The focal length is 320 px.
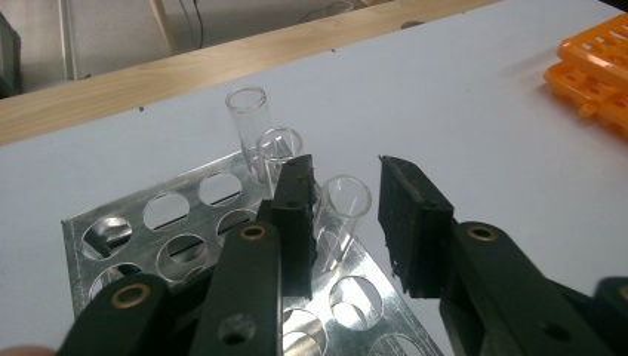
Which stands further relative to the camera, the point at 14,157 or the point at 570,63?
the point at 570,63

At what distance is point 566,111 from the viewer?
296mm

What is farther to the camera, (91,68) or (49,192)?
(91,68)

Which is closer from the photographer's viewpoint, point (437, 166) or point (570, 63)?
point (437, 166)

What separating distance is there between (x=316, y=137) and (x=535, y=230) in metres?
0.172

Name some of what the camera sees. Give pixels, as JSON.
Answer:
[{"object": "glass tube", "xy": [338, 223]}]

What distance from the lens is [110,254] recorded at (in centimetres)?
12.1

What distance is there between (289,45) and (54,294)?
0.329 m

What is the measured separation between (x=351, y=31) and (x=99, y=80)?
29.8cm

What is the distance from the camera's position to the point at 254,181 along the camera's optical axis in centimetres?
14.3

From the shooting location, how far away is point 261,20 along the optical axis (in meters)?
1.729

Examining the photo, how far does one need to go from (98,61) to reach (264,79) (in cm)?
160.5

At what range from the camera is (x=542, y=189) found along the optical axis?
0.787 feet

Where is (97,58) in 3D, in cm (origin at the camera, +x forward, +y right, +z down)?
(151.8, -103.2, -56.9)

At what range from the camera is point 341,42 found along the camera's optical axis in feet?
1.297

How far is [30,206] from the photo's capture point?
0.712 ft

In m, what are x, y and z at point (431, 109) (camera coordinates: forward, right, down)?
(0.293, 0.108, -0.063)

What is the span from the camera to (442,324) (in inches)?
6.96
